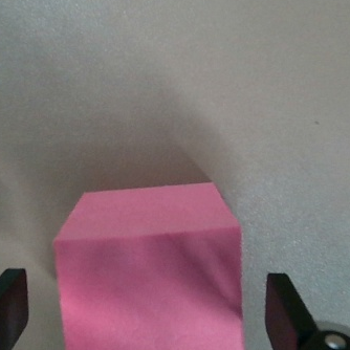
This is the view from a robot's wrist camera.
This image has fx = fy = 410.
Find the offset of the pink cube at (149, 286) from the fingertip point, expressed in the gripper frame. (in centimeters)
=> 0.3 centimeters right, 1.8 centimeters up, 3.3 centimeters back
